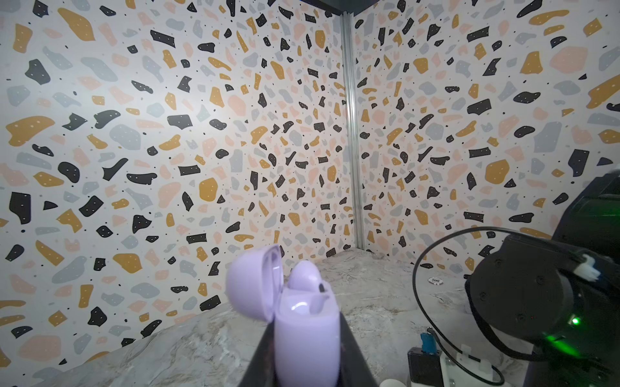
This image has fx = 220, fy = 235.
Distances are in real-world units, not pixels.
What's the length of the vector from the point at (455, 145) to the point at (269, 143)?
610 mm
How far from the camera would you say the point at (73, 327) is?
486 mm
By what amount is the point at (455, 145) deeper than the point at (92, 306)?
197 mm
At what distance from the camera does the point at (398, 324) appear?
503 mm
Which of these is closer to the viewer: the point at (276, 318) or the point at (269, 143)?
the point at (276, 318)
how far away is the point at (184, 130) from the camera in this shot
591 mm
